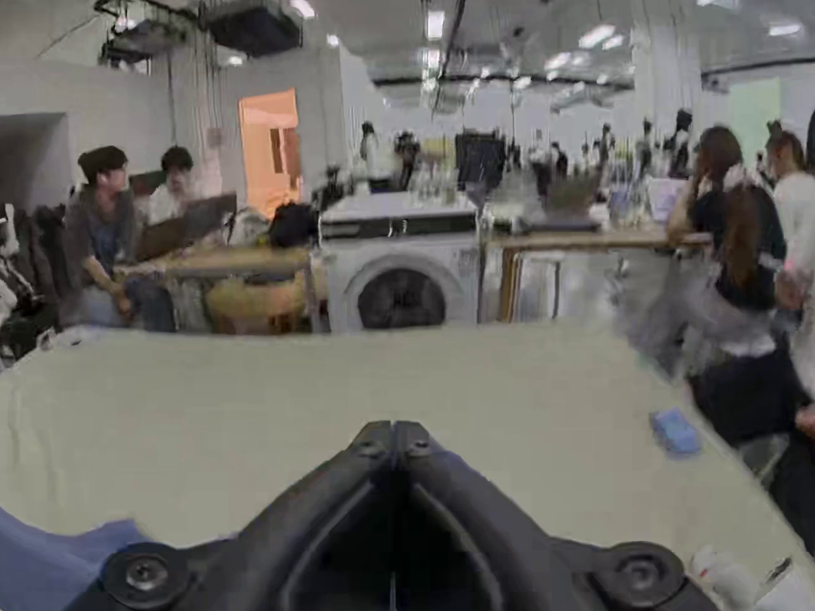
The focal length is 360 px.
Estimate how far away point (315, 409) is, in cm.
71.1
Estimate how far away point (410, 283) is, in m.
1.391
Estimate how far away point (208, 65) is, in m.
5.135
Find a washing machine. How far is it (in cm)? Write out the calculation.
Position in the image: (404, 257)
Opposite edges: (326, 265), (480, 255)
Span in pixels = √((480 - 326)² + (265 - 255)²) = 154 px
True span ≈ 57.4 cm
Distance = focal length × true span / span in pixels = 360 × 57.4 / 154 = 134.2 cm
